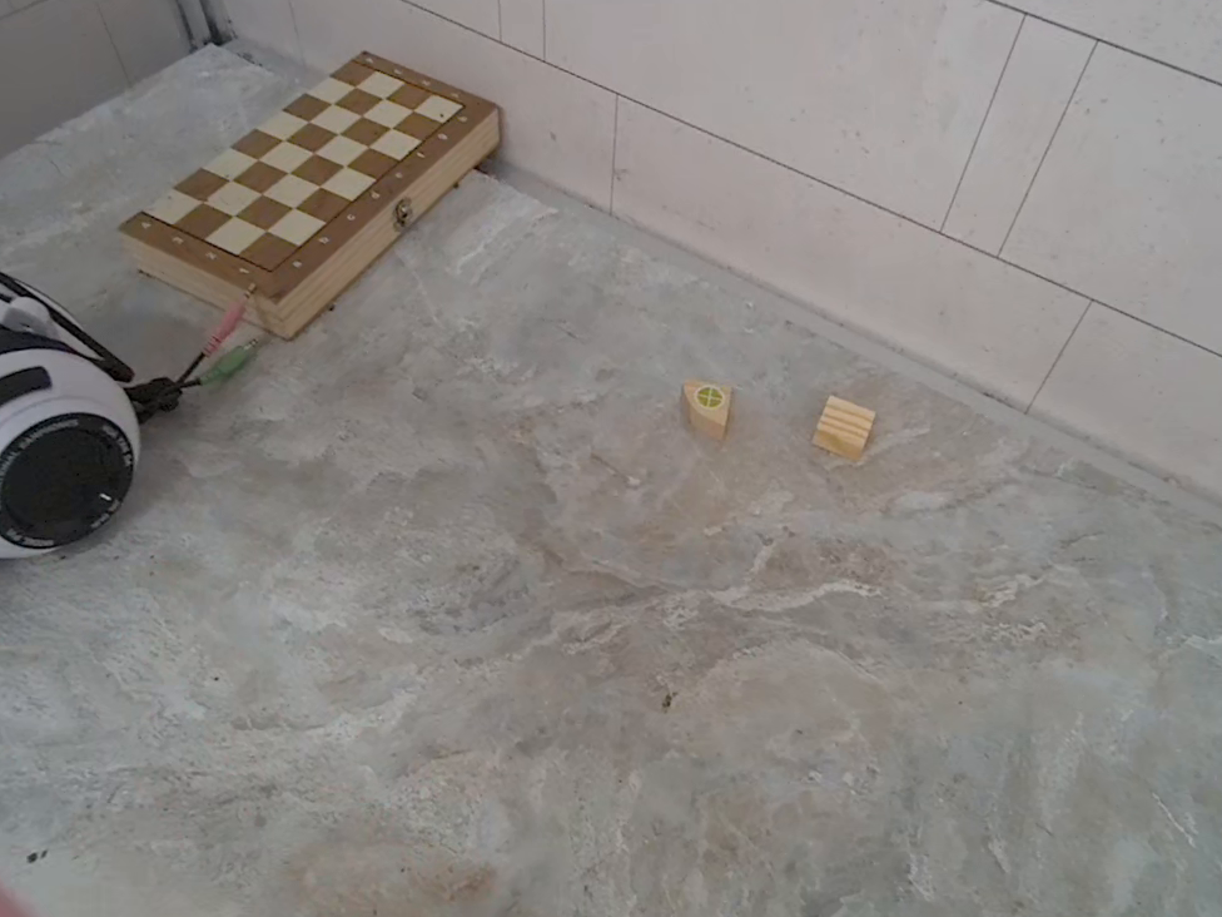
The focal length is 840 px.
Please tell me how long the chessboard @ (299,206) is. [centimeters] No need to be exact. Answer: That's around 24 centimeters.
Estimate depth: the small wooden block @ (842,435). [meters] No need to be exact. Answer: 0.50 meters or so.
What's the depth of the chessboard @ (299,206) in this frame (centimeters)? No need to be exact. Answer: 54 centimeters from the camera.
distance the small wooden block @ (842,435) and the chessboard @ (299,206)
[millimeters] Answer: approx 372 millimeters
